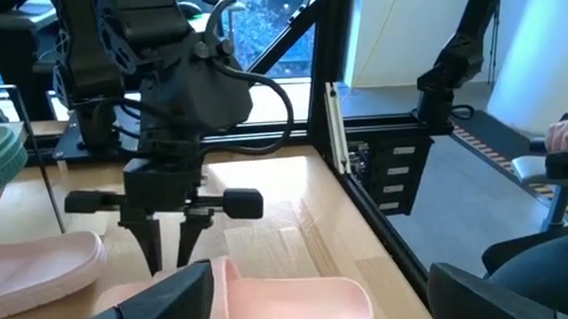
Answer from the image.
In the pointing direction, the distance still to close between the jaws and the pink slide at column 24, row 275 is 240 mm.
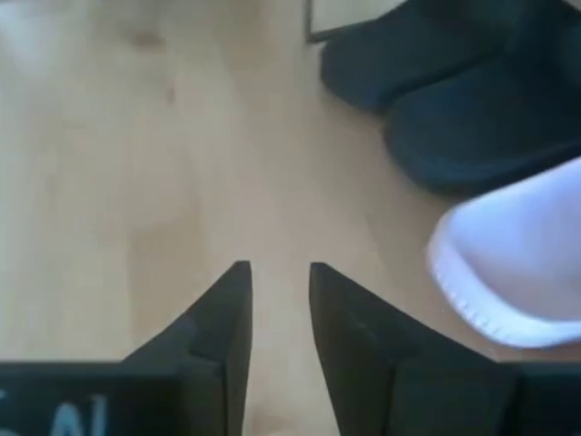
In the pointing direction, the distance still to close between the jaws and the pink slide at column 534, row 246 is 92 mm.
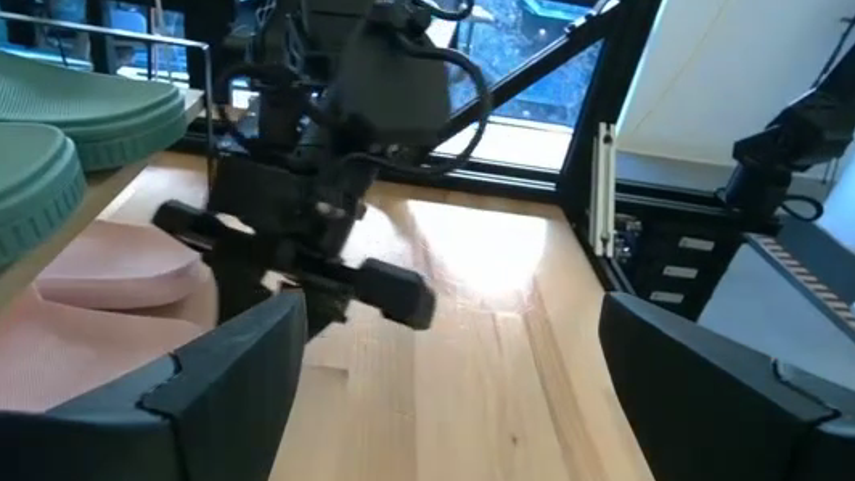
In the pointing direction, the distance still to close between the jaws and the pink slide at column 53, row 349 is 186 mm.
